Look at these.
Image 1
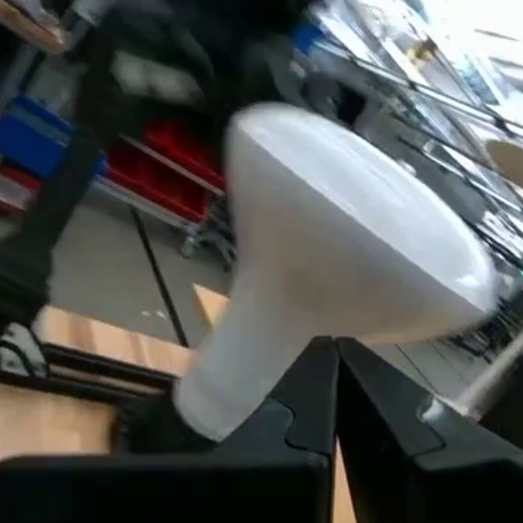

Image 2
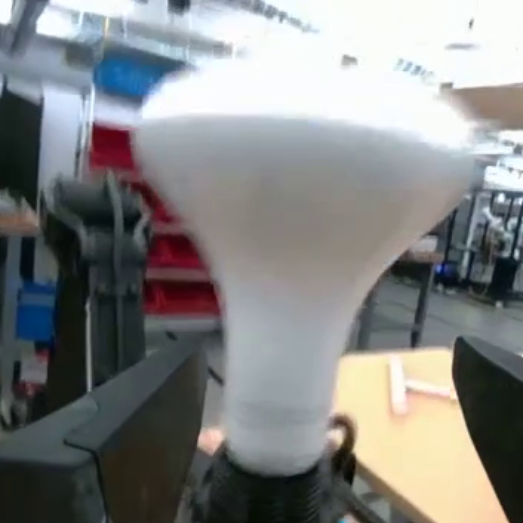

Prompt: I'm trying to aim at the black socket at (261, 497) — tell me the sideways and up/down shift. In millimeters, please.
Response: 17 to the left, 46 down

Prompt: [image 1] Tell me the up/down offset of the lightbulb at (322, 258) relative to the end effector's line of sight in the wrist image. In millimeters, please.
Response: 14 up

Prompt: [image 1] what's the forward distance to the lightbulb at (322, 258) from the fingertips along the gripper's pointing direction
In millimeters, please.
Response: 23

